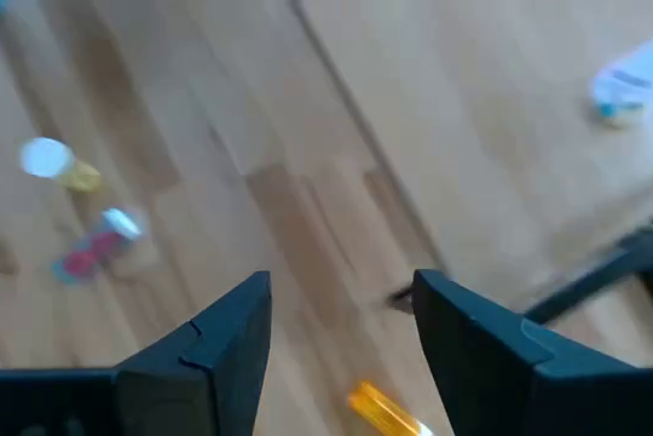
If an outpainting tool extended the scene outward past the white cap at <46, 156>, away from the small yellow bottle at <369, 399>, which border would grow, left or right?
left
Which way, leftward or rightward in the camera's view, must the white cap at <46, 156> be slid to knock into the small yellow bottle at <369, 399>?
rightward
